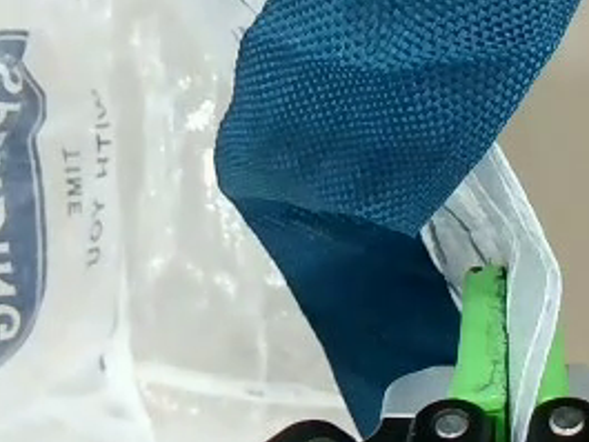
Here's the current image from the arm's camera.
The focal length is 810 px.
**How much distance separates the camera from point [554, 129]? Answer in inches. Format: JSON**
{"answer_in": 13.2}

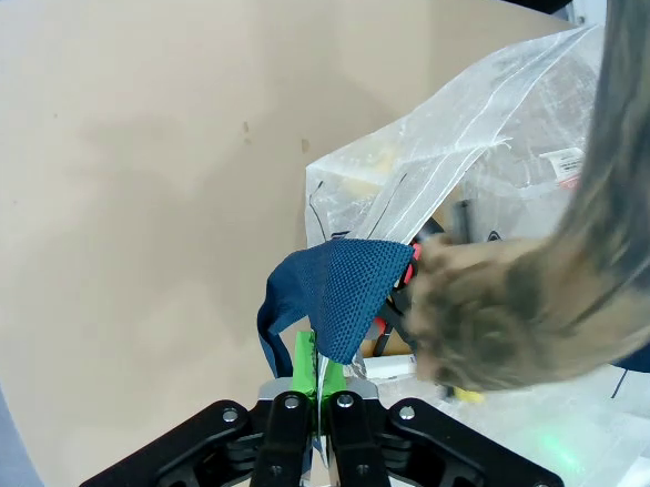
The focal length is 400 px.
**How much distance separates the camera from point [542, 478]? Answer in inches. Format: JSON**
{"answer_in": 2.7}

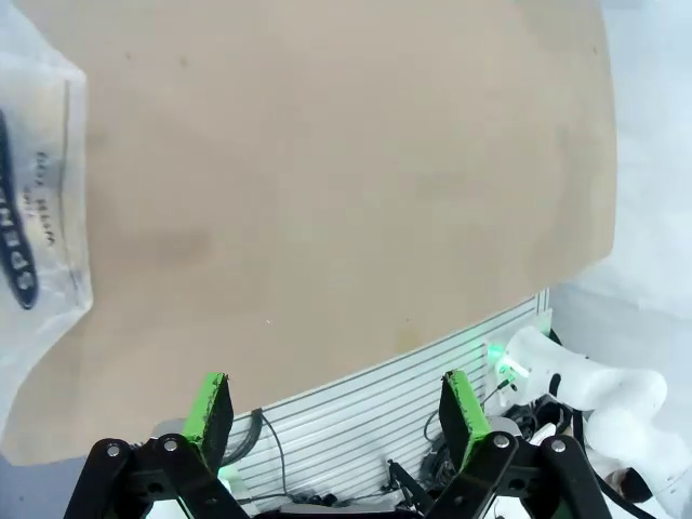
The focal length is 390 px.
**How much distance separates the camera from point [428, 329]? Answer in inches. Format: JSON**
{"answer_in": 21.7}

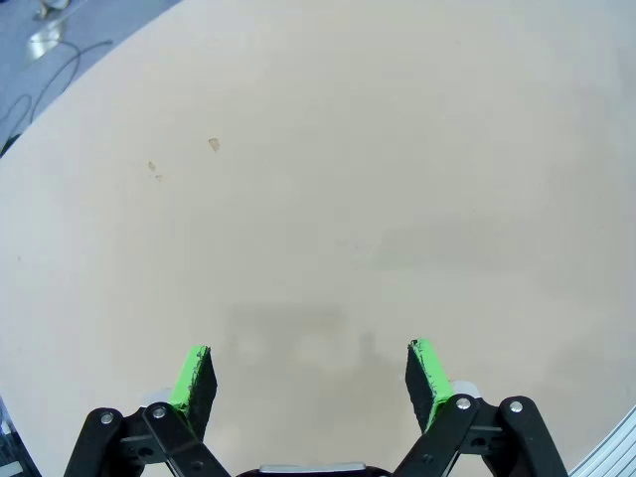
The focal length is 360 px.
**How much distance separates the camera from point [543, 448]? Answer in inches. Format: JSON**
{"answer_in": 2.7}

